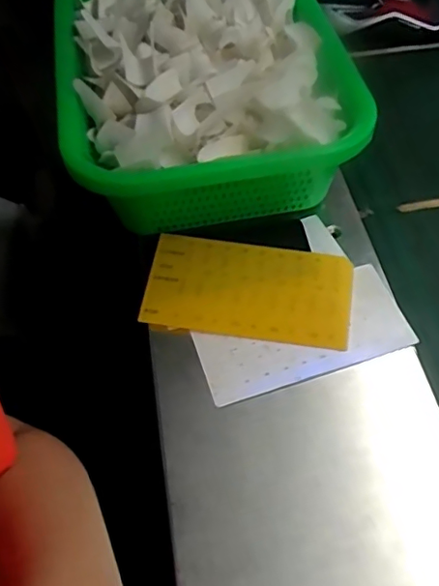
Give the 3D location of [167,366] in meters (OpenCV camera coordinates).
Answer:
(-0.046, 0.066, 0.504)

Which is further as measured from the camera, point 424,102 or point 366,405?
point 424,102

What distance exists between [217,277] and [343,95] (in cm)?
22.6

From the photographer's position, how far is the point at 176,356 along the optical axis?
0.509 m

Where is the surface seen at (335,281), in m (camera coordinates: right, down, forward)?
(0.111, -0.011, 0.534)

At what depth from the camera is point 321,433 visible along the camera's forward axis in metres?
0.457

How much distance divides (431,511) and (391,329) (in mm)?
161

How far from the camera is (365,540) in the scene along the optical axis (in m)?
0.405

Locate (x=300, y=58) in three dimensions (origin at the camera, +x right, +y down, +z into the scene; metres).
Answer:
(0.084, -0.245, 0.582)

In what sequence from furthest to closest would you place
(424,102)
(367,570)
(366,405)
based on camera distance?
(424,102)
(366,405)
(367,570)

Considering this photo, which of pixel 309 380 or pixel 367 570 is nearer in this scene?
pixel 367 570

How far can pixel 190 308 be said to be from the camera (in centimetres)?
52.2

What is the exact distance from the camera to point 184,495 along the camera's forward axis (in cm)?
43.2

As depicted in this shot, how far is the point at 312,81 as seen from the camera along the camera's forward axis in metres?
0.574

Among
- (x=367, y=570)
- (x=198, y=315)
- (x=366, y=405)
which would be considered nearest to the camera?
(x=367, y=570)

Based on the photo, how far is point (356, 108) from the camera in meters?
0.533

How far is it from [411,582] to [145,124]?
42.6 centimetres

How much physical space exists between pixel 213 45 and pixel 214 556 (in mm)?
480

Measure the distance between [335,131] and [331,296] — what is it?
15.4cm

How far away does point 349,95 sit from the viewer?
55.2 centimetres

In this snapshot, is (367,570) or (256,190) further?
(256,190)

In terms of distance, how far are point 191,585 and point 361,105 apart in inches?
17.24

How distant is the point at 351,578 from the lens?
1.283ft
